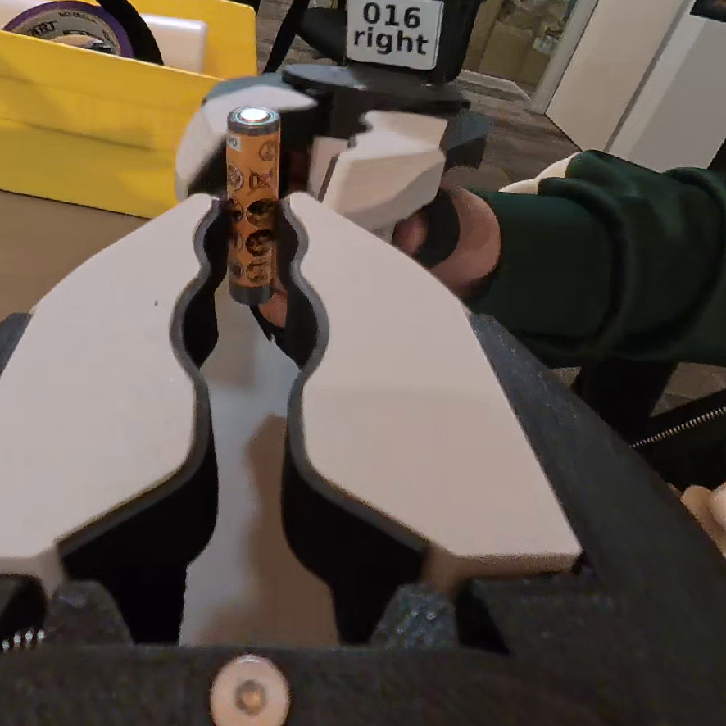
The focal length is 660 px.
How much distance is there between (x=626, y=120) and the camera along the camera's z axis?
3146 mm

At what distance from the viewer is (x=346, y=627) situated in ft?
0.78

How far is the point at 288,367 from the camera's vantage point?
1.089 feet

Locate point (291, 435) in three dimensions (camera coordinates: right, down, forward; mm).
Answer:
(-9, 8, 79)

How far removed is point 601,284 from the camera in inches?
14.79

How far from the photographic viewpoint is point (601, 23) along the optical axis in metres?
3.49

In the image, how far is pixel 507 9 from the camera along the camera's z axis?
4134 millimetres

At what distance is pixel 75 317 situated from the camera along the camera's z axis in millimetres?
89

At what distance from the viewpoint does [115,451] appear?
74 mm

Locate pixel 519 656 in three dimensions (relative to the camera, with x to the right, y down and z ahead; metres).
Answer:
(0.012, 0.024, 0.064)

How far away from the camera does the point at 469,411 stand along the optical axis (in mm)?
84

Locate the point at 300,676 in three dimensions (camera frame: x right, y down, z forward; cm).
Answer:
(-0.6, 2.4, 5.6)
